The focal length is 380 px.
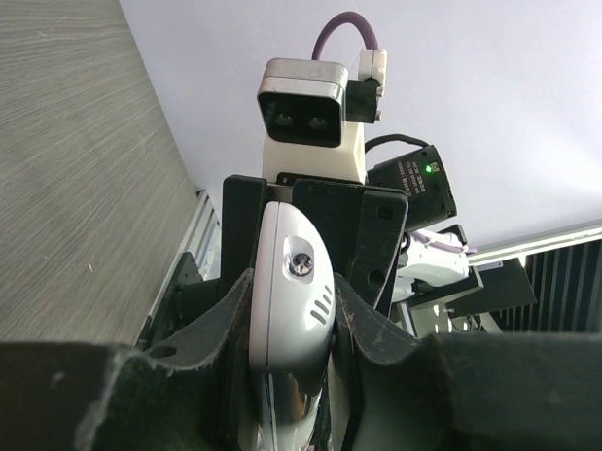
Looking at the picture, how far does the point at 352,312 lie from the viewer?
98 mm

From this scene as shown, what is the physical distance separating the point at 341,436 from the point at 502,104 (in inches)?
29.98

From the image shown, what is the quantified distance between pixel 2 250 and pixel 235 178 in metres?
0.185

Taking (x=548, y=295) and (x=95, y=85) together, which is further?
(x=548, y=295)

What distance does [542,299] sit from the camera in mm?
3338

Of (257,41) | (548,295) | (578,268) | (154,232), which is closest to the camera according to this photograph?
(154,232)

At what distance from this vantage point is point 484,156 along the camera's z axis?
74.6cm

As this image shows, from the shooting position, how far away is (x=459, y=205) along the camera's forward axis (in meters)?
0.800

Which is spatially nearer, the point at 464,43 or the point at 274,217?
the point at 274,217

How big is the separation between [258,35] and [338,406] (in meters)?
0.633

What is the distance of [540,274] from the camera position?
3328 mm

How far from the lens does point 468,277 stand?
49.3cm

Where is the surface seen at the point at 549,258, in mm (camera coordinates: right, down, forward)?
(2101, 275, 3178)

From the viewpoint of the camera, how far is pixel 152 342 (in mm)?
409

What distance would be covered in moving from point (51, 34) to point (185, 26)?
26.3cm

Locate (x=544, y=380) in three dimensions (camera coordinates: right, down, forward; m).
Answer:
(0.020, 0.013, 0.031)

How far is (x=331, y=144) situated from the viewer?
201 millimetres

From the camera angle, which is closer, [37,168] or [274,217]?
[274,217]

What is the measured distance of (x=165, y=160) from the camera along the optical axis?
589 millimetres

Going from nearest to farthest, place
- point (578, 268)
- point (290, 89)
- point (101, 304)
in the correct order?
point (290, 89) < point (101, 304) < point (578, 268)

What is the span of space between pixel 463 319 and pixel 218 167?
0.753 meters

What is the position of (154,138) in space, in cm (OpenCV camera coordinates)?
(-21.6, -12.8, 56.2)

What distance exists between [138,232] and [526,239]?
2.648ft
